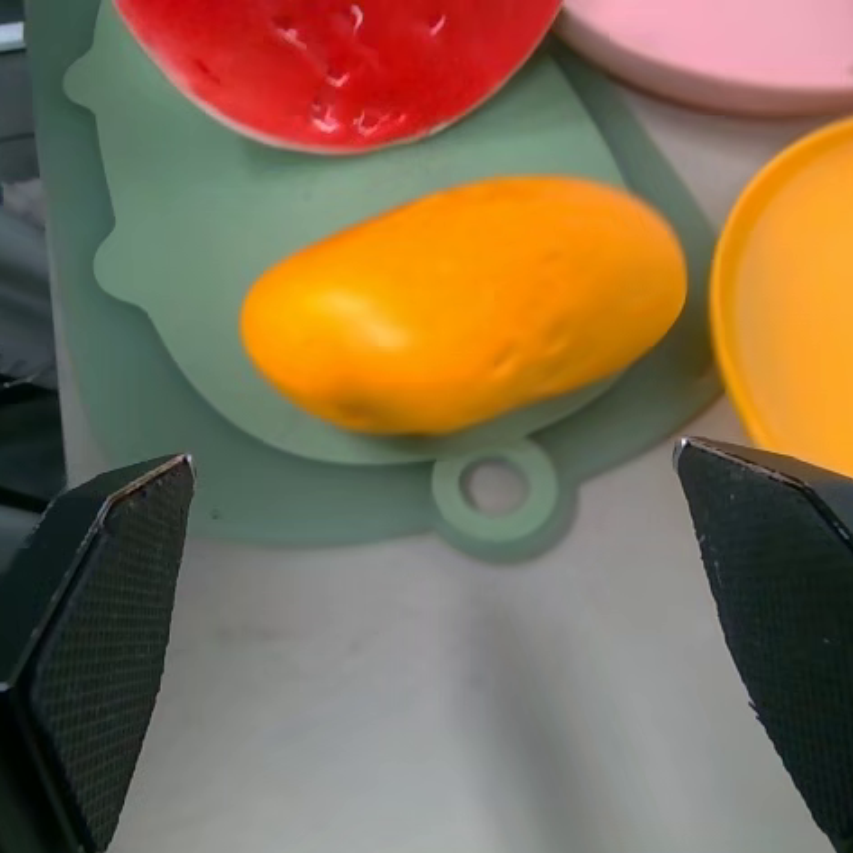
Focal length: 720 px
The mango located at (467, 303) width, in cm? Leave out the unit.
5.7
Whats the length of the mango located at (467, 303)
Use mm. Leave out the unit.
108
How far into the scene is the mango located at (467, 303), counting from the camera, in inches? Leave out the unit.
6.2
